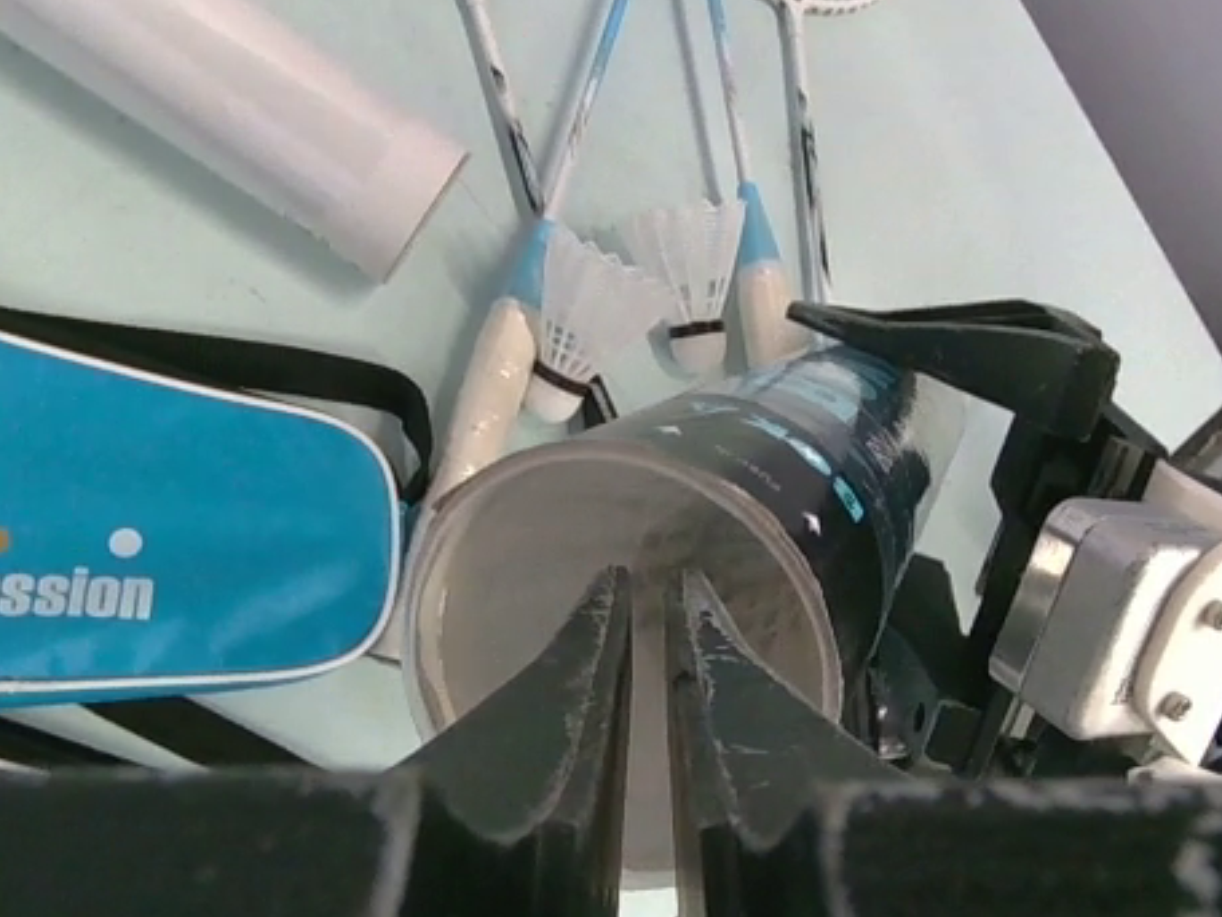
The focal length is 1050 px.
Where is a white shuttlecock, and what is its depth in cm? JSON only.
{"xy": [606, 304], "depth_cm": 45.5}
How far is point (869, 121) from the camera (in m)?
0.61
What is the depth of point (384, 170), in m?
0.40
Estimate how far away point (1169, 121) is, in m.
0.73
